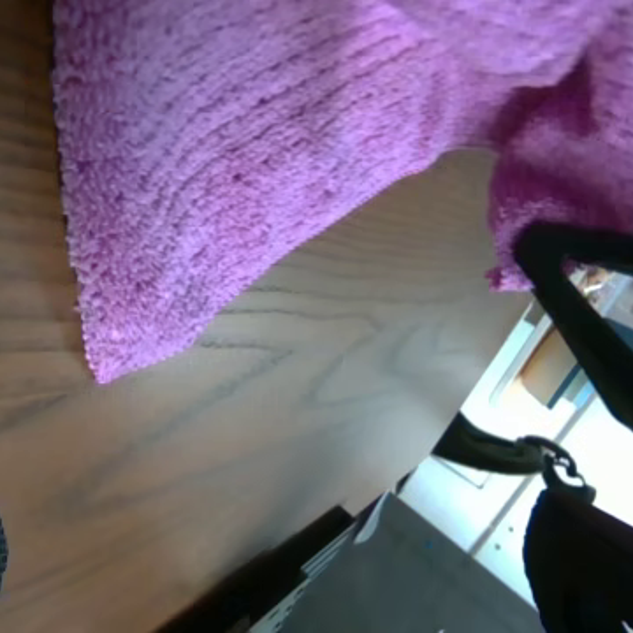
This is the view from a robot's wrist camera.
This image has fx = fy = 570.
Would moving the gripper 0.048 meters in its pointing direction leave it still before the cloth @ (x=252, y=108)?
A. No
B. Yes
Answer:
B. Yes
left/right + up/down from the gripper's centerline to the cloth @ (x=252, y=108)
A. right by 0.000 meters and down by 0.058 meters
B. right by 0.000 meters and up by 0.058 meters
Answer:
B. right by 0.000 meters and up by 0.058 meters
